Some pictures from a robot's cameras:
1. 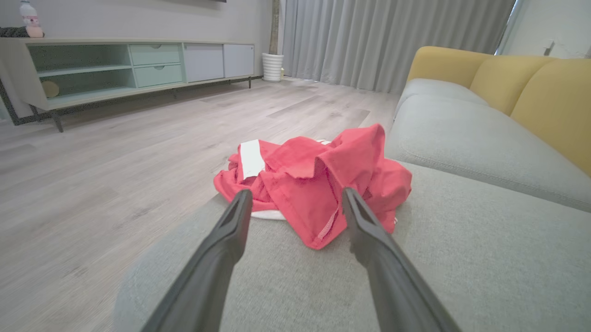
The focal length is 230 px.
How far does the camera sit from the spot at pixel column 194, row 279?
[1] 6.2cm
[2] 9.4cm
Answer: 1
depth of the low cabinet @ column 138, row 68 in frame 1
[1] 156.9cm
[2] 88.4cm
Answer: 1
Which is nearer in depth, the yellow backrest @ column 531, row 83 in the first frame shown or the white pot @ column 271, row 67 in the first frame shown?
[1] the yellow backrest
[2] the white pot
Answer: 1
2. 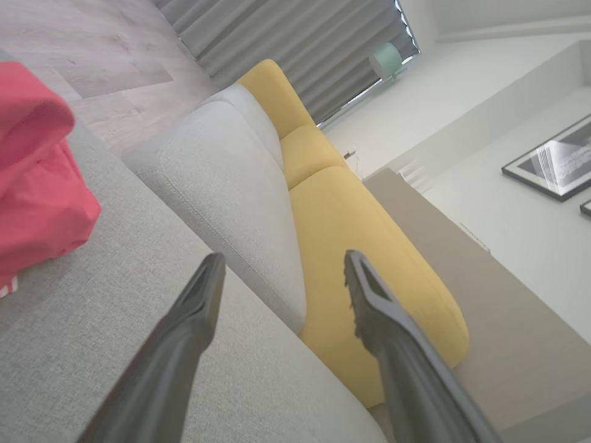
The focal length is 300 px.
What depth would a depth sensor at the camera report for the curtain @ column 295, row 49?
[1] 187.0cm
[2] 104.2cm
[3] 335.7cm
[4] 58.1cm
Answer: 3
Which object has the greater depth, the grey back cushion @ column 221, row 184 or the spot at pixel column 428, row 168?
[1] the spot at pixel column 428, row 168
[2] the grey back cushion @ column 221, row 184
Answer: 1
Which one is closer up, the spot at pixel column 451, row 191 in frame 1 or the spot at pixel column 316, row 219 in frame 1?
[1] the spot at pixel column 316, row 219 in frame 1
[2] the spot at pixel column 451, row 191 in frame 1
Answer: 1
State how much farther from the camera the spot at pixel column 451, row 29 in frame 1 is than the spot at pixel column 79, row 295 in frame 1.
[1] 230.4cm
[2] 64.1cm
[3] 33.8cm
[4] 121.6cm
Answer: 1
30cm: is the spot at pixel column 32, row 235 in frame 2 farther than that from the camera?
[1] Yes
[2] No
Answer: 2
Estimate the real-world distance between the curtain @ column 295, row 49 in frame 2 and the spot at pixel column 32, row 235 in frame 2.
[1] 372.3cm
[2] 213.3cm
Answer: 1
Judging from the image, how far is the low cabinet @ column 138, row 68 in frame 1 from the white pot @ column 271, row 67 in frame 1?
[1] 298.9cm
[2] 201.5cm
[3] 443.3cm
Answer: 2
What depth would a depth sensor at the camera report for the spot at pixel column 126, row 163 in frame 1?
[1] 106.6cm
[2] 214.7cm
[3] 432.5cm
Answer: 1
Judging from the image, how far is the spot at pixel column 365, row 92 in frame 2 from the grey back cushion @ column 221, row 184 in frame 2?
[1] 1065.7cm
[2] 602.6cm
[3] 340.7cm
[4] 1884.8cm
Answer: 3
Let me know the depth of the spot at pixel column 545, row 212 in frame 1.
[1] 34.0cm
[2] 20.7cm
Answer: 1
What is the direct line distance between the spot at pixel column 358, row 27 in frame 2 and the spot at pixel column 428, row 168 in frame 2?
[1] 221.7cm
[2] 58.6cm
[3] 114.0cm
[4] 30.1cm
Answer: 1
